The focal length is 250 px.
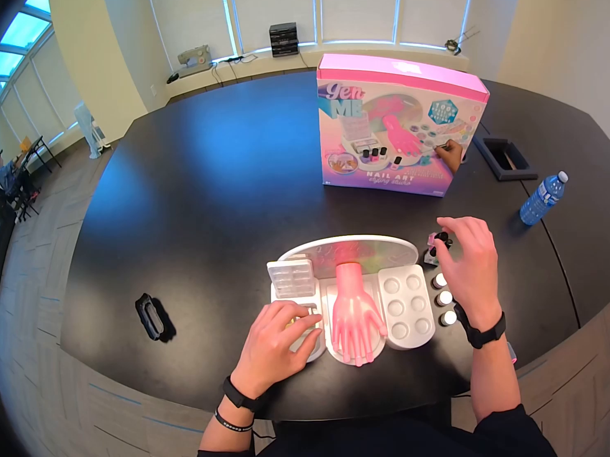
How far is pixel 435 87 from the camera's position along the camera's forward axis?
334 millimetres

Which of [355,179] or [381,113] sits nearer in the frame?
[381,113]

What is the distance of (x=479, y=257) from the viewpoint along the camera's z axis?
0.831 ft

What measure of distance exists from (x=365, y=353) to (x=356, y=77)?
0.453 meters

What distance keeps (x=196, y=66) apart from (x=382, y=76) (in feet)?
8.145

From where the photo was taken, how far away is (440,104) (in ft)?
1.169

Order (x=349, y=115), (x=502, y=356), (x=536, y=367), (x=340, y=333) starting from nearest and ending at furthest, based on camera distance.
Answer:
(x=502, y=356), (x=340, y=333), (x=349, y=115), (x=536, y=367)

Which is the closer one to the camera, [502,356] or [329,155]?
[502,356]

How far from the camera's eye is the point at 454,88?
0.324 meters

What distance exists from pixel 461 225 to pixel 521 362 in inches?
17.52

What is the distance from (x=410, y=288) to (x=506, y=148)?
2.418 feet

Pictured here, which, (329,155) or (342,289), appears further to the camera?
(329,155)

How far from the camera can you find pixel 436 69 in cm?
34.4

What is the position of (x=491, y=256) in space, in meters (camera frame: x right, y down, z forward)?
(0.234, 0.037, 0.255)

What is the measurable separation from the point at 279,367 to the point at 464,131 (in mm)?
513

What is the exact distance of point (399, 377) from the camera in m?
0.396

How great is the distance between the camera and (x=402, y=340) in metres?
0.382

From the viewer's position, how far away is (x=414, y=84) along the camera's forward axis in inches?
13.41

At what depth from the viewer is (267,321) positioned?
31.6cm

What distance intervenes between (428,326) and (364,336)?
0.122 metres

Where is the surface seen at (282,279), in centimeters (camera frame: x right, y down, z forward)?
(-4.0, 8.8, 42.8)

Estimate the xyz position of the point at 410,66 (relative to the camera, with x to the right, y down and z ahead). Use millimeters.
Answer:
(177, -286, 348)

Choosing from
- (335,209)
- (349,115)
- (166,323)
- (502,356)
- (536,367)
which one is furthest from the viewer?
(536,367)
